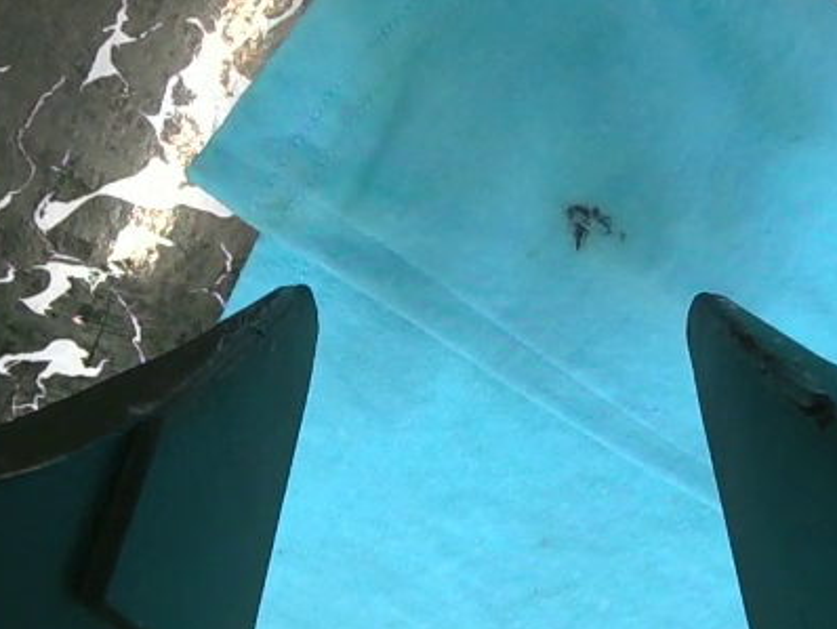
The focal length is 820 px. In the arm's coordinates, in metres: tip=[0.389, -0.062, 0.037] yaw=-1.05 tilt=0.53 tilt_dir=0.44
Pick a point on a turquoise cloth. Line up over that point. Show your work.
Turquoise cloth: pixel (566, 110)
Spot straight below the gripper: (496, 260)
Error right in the image ≈ 0.013 m
Error up in the image ≈ 0.031 m
Image right, in the arm's axes = (cos(yaw), sin(yaw)) = (cos(-1.05), sin(-1.05)) = (0.498, -0.867)
Image up, in the arm's axes = (-sin(yaw), cos(yaw)) = (0.867, 0.498)
Move = error right · image right + error up · image up = 0.013 · (0.498, -0.867) + 0.031 · (0.867, 0.498) = (0.033, 0.004) m
Goal = tip + move = (0.389, -0.062) + (0.033, 0.004) = (0.422, -0.058) m
Length of the move = √(0.033² + 0.004²) = 0.033 m
Lined up before the move (within 0.02 m)? 0.033 ≥ 0.02, so no
